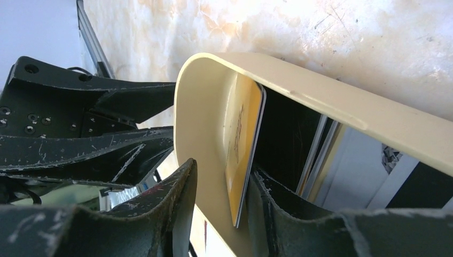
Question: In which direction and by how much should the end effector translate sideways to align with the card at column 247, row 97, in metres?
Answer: Right by 0.014 metres.

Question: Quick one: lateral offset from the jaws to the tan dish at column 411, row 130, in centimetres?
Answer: Right by 5.3 centimetres.

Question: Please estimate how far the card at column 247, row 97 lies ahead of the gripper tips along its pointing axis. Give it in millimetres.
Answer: 7 millimetres.

